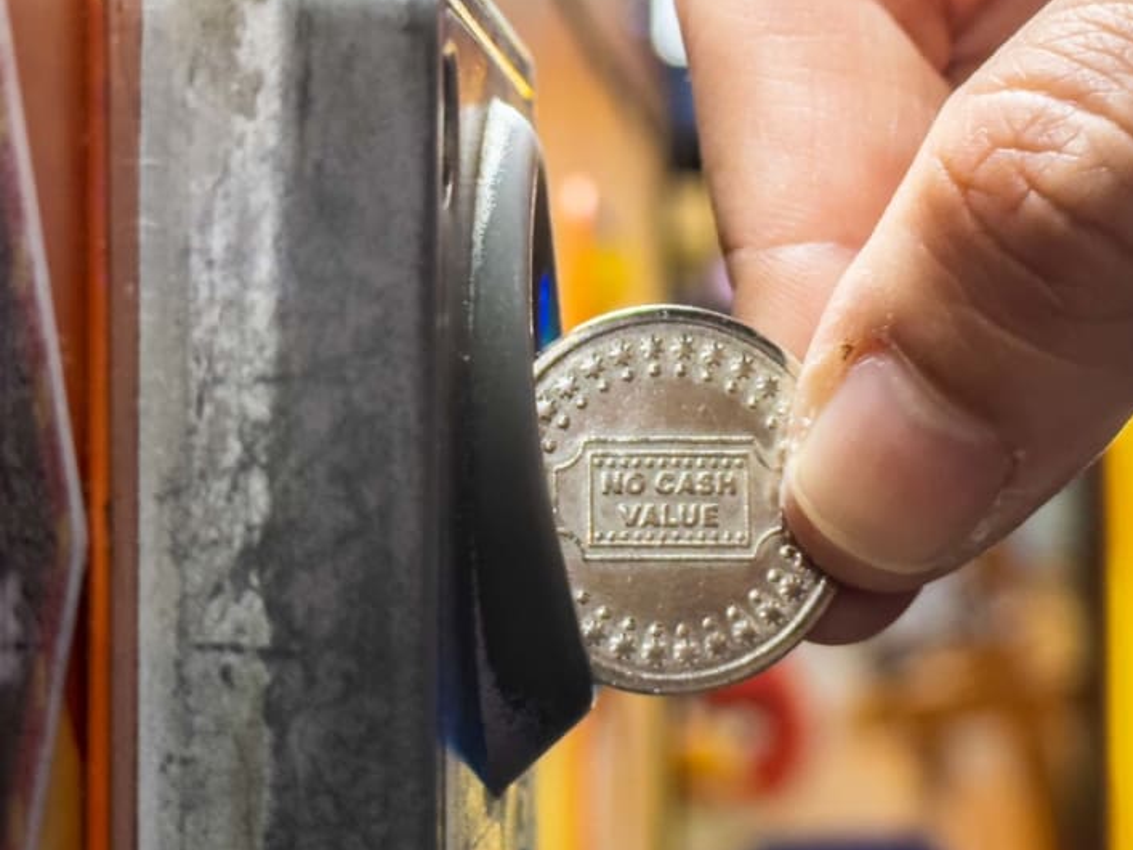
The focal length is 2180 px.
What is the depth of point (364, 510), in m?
0.119
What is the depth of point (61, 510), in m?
0.118
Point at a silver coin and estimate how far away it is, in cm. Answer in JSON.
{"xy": [675, 497], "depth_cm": 15.1}
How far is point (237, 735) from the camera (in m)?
0.119
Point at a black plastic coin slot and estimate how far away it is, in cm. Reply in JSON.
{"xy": [512, 473], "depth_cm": 12.4}
